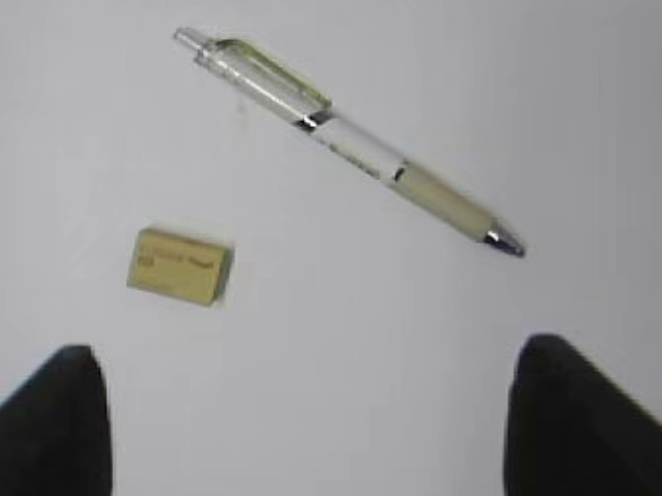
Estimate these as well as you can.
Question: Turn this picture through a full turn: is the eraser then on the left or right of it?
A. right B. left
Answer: B

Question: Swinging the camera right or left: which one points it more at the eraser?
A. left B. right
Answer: A

